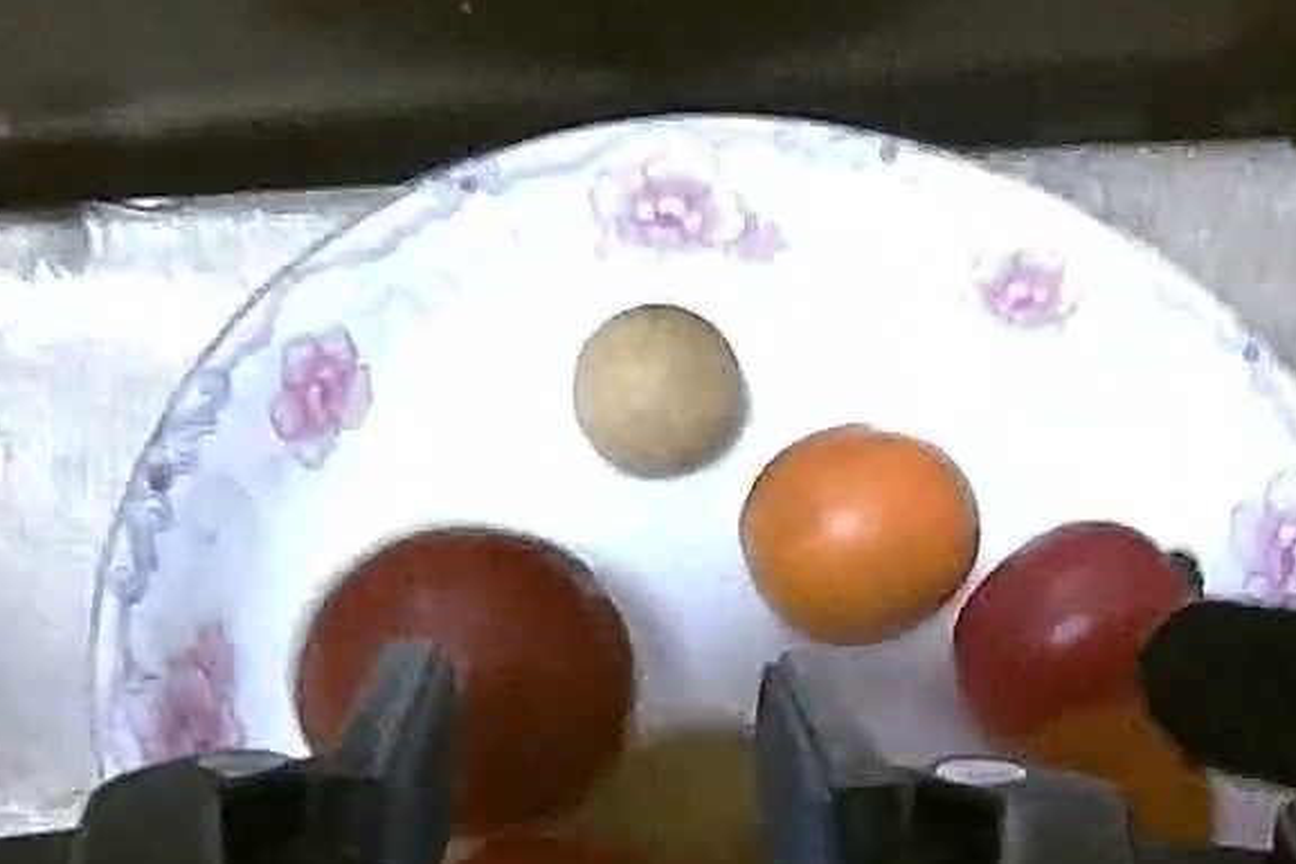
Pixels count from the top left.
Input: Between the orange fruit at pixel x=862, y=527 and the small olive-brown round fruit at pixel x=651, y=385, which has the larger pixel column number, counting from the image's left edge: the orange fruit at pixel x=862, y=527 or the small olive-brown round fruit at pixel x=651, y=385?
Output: The orange fruit
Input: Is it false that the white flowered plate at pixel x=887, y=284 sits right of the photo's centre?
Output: No
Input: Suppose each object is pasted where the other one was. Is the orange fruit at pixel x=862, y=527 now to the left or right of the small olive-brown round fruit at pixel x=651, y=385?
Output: Left
